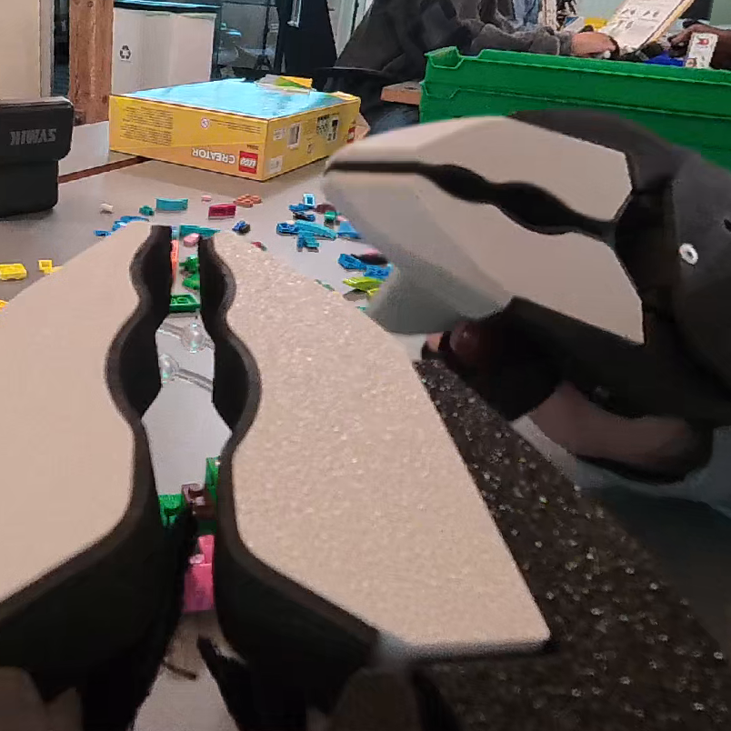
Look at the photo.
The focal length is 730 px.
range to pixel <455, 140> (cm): 20.2
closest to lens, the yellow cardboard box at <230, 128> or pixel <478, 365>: pixel <478, 365>
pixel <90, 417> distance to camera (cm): 8.1
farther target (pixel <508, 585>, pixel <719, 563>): pixel <719, 563>
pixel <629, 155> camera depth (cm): 23.7
